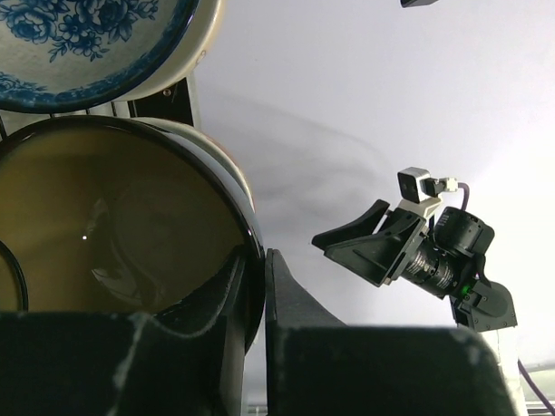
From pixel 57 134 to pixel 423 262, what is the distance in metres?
0.432

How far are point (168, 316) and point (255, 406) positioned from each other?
92.0 centimetres

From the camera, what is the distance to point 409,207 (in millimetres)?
469

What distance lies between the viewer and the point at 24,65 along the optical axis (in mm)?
139

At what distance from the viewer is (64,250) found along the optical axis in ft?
0.523

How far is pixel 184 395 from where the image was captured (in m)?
0.056

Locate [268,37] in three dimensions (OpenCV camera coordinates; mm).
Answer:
(-15, -284, 594)

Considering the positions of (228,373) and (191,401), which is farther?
(228,373)

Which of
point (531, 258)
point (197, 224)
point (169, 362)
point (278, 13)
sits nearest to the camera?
point (169, 362)

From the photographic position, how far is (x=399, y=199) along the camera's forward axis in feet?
2.262

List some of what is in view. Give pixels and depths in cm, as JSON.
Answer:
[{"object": "blue-and-white bowl", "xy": [76, 40], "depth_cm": 15.1}, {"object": "brown bowl", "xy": [121, 229], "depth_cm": 16.4}]

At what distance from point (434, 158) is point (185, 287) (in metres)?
0.615

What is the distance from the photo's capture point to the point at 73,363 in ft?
0.102

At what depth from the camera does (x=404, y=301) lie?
0.769 meters

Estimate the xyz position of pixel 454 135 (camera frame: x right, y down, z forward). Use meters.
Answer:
(0.323, -0.132, 0.649)

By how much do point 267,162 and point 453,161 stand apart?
1.142 feet

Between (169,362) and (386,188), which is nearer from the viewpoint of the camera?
(169,362)

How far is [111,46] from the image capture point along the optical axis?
151 millimetres
